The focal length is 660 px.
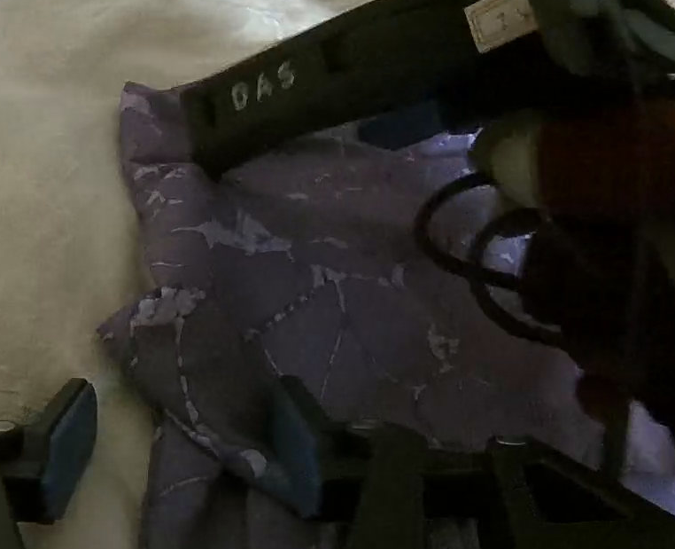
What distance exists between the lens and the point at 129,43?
256mm

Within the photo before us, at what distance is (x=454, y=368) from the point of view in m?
0.184

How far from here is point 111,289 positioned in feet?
0.500

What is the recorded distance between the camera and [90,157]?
184 millimetres

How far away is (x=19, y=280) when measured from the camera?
138 millimetres

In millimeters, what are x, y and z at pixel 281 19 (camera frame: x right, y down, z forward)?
(-28, -146, 365)

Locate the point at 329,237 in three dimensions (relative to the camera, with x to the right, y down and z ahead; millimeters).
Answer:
(-2, -10, 189)

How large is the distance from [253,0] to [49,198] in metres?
0.260

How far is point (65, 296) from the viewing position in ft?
0.468

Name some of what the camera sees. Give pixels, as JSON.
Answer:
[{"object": "purple patterned jacket", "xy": [335, 311]}]

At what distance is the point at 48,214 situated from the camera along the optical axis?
0.158 m

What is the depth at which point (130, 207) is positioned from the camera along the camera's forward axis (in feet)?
0.575
